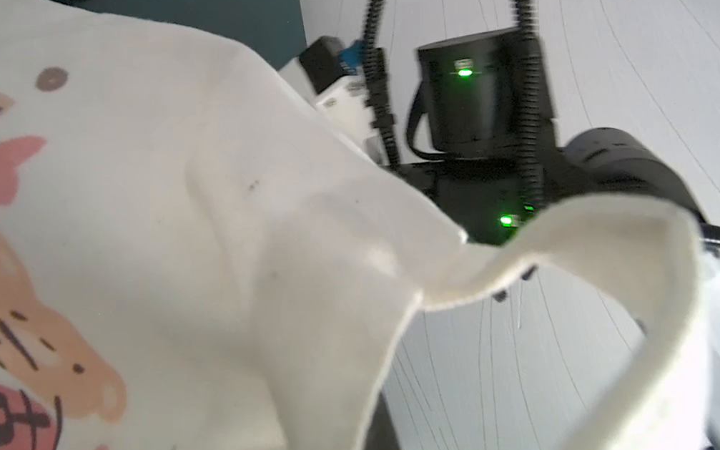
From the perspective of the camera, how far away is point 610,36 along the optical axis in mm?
647

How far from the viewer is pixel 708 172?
0.62 metres

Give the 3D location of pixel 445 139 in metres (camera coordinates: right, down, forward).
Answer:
(0.045, -0.044, 0.254)

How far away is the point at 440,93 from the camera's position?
9.75 inches

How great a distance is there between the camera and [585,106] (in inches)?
26.11

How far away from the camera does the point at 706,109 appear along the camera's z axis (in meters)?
0.62

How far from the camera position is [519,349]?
0.69 meters

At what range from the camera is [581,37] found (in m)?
0.66

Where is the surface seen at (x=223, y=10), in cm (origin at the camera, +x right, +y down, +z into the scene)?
(-14.6, -21.5, 48.4)

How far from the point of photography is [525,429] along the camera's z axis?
698 millimetres

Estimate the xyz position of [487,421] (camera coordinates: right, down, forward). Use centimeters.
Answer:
(17.5, 24.7, 71.2)

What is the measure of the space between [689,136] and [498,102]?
0.53 metres

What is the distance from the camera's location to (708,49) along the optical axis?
2.014 ft

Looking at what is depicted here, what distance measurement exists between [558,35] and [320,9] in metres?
0.37
